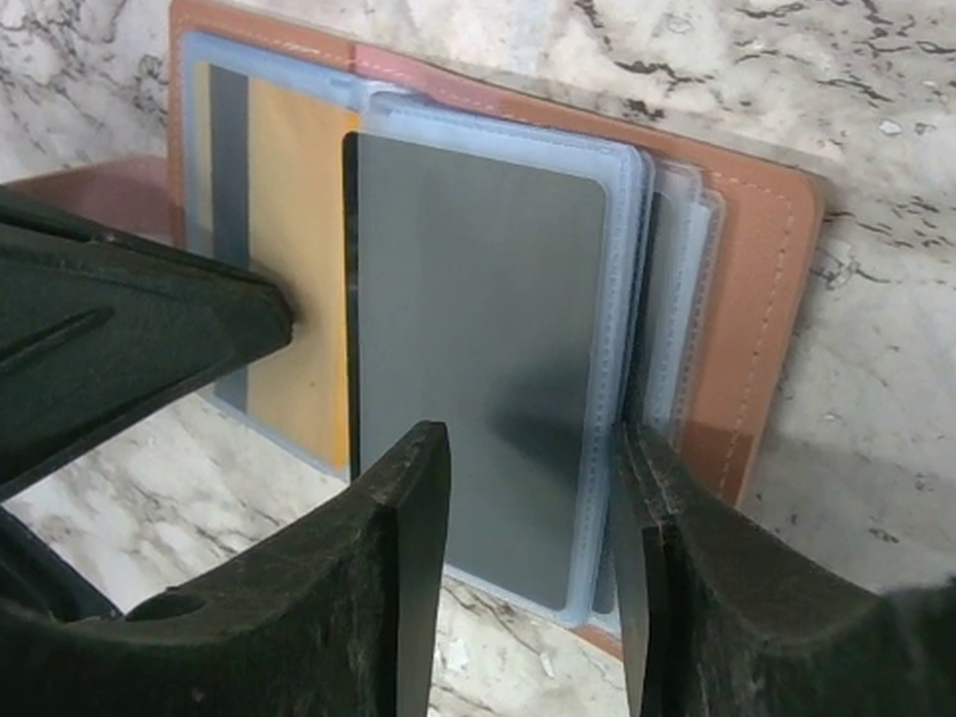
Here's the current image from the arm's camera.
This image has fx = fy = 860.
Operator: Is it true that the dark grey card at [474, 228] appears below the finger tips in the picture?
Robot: No
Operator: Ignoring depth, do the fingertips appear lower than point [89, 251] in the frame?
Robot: Yes
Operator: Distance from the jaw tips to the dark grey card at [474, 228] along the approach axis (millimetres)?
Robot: 35 mm
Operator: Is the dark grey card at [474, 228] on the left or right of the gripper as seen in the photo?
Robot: Left
